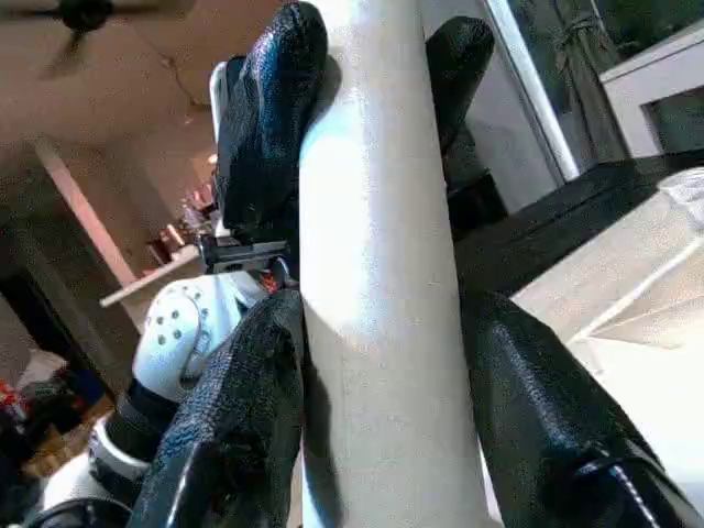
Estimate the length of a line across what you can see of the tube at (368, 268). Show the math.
Real span ≈ 3.8 cm
Edges: (301, 278), (453, 256)
Span in pixels = √((453 - 301)² + (278 - 256)²) = 154 px
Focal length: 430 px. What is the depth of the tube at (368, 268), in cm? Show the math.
Distance = focal length · real span / span in pixels = 430 · 3.8 / 154 = 10.6 cm
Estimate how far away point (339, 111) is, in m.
0.112
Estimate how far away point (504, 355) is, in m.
0.082
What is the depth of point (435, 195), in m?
0.108
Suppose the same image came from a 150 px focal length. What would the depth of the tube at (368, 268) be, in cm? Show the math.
Distance = focal length · real span / span in pixels = 150 · 3.8 / 154 = 3.7 cm
